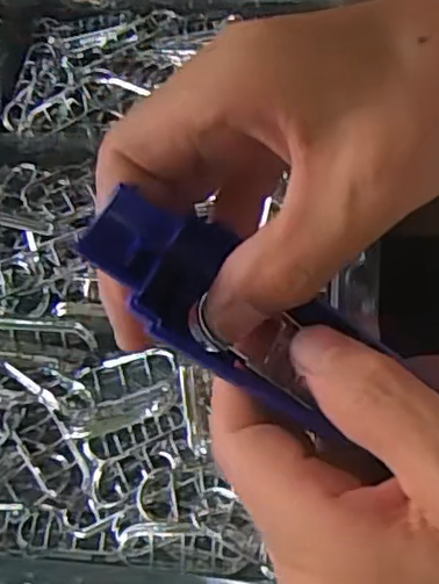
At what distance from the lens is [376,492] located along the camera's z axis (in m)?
0.19

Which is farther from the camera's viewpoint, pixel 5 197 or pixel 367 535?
pixel 5 197

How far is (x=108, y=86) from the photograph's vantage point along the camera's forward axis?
0.40m

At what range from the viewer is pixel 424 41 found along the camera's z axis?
18.6 centimetres

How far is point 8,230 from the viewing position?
1.224ft

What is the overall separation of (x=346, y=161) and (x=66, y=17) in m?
0.31

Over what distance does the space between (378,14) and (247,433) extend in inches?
4.78

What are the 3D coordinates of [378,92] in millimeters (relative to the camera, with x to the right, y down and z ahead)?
(42, -53, 184)

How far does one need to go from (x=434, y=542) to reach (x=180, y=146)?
4.89 inches

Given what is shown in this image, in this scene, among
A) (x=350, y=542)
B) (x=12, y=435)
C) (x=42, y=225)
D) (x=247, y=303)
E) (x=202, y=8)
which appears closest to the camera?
(x=350, y=542)

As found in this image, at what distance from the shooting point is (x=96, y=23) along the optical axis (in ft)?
1.41

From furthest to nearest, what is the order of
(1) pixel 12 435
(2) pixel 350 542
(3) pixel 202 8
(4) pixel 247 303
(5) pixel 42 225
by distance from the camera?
1. (3) pixel 202 8
2. (5) pixel 42 225
3. (1) pixel 12 435
4. (4) pixel 247 303
5. (2) pixel 350 542

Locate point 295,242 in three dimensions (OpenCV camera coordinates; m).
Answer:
(0.021, -0.014, 0.192)

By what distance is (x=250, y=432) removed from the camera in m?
0.21

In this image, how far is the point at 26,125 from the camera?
0.40 meters

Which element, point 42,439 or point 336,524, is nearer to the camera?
point 336,524

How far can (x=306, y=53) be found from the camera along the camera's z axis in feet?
0.60

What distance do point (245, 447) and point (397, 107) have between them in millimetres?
102

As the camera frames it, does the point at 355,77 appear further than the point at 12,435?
No

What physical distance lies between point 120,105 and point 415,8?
24.0cm

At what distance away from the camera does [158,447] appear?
1.052ft

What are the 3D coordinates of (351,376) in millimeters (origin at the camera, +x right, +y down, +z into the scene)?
(35, 23, 190)

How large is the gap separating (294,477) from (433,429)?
0.04 metres
